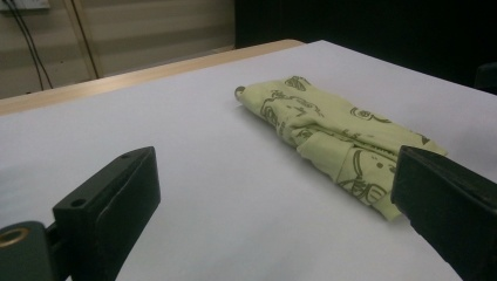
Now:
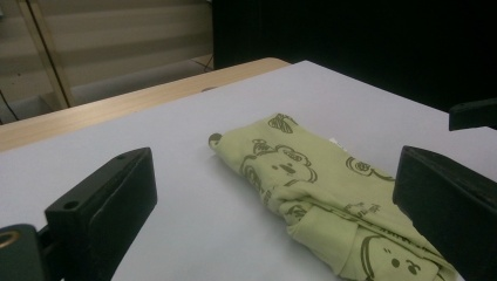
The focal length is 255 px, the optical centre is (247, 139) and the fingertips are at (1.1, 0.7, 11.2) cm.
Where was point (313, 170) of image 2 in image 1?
[321, 113]
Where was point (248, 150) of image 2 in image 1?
[267, 96]
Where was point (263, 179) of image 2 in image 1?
[278, 114]
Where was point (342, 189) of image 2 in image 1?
[344, 125]
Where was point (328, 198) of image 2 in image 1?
[331, 125]
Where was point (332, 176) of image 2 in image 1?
[337, 118]
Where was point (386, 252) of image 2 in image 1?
[373, 159]
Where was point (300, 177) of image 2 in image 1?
[309, 115]
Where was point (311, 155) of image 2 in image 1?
[320, 104]
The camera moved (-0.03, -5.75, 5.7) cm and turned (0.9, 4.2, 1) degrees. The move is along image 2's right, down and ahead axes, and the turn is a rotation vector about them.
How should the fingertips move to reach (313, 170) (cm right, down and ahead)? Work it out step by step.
Same point in image 1: (321, 113)
Lens distortion: small
Without the rotation = (321, 113) rotated by (-0.9, -4.2, -1) degrees = (301, 116)
Parallax in y = 116 - 170 = -54 px
Pixels from centre = 116 - 139 = -23 px
Depth = (focal length * move down - pixels from centre * move ahead) / parallax = (255 * (-5.75) - (-23) * 5.7) / (-54) = (-1466.25 - (-131.1)) / (-54) = -1335.15 / (-54) = 24.7 cm
Right of the camera = (x - centre x) * depth / focal length = (313 - 247) * 24.7 / 255 = 6.4 cm
Down from the camera = (y - centre y) * depth / focal length = (170 - 139) * 24.7 / 255 = 3.0 cm
Offset = (right, down, depth) - fingertips = (6.4, 3.0, 24.7) - (1.1, 0.7, 11.2) = (5.3, 2.3, 13.5) cm
Between the fingers? no
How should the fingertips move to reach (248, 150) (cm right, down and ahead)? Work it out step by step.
Same point in image 1: (267, 96)
Lens distortion: small
Without the rotation = (267, 96) rotated by (-0.9, -4.2, -1) degrees = (248, 100)
Parallax in y = 100 - 150 = -50 px
Pixels from centre = 100 - 139 = -39 px
Depth = (focal length * move down - pixels from centre * move ahead) / parallax = (255 * (-5.75) - (-39) * 5.7) / (-50) = (-1466.25 - (-222.3)) / (-50) = -1243.95 / (-50) = 24.9 cm
Right of the camera = (x - centre x) * depth / focal length = (248 - 247) * 24.9 / 255 = 0.1 cm
Down from the camera = (y - centre y) * depth / focal length = (150 - 139) * 24.9 / 255 = 1.1 cm
Offset = (right, down, depth) - fingertips = (0.1, 1.1, 24.9) - (1.1, 0.7, 11.2) = (-1.0, 0.4, 13.7) cm
Between the fingers? no
